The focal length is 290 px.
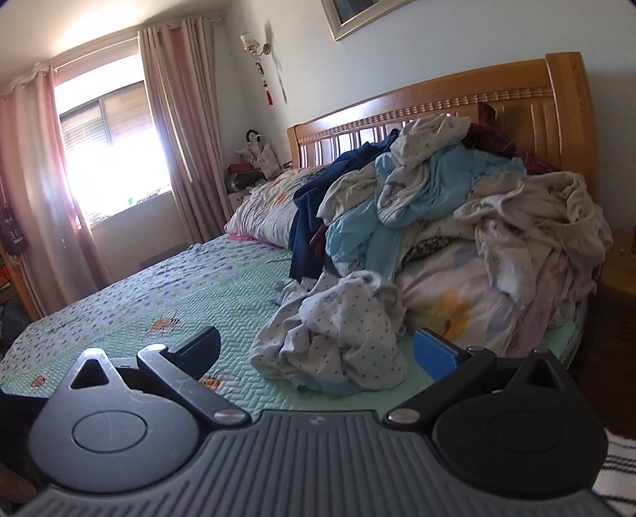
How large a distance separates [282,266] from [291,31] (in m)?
1.619

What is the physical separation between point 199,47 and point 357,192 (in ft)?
8.481

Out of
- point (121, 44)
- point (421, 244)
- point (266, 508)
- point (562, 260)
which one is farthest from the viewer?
point (121, 44)

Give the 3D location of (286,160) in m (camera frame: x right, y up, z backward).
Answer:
(-0.270, 0.794, -2.333)

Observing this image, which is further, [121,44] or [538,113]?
[121,44]

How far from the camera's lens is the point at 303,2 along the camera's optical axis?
1307 mm

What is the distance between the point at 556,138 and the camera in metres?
0.566

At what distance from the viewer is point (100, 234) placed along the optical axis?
6.716 ft

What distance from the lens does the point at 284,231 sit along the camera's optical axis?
1.001 m

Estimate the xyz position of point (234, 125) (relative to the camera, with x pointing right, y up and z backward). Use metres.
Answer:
(-0.773, 1.205, -2.446)

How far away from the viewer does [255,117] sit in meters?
2.452

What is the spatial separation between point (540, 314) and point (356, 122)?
1216 mm

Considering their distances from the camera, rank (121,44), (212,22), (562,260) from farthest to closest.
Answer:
(212,22), (121,44), (562,260)

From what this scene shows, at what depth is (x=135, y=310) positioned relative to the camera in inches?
38.87

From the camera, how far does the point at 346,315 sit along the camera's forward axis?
45.4cm

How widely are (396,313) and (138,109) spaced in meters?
2.783

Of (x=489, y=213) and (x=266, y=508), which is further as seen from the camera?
(x=489, y=213)

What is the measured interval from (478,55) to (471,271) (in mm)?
893

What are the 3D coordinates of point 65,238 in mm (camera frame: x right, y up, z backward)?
(-2120, 163, -1799)

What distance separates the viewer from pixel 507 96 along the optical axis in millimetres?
648

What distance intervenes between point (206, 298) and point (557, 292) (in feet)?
3.079

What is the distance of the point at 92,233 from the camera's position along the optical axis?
199.7 cm

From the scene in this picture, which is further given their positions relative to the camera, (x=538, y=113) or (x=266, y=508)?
(x=538, y=113)
